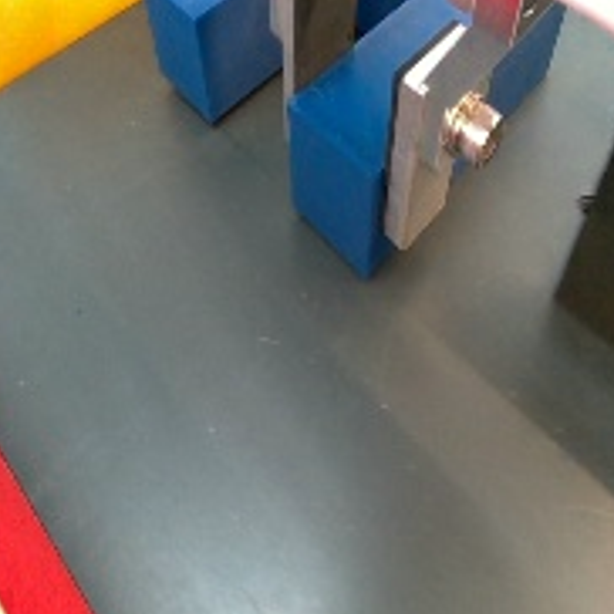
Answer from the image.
Query: i need the depth for point (210, 11)
[A] 85 millimeters [B] 157 millimeters
Result: B
Query: Report the point-to-point distance between point (588, 126) and point (602, 460).
[A] 54 millimeters [B] 92 millimeters
Result: B
Query: How distant is point (345, 500) from point (146, 598)?
[A] 155 millimeters [B] 286 millimeters [C] 84 millimeters [D] 45 millimeters
Result: D
Query: Taking 90 millimeters as the threshold, is point (588, 126) beyond it from the camera?
[A] No [B] Yes
Result: B
Query: Point (349, 521) is how far from the camera?
[A] 120 millimeters [B] 241 millimeters
Result: A
Query: From this vantage point, how far off is point (345, 500)?
[A] 122 millimeters [B] 284 millimeters [C] 186 millimeters
Result: A
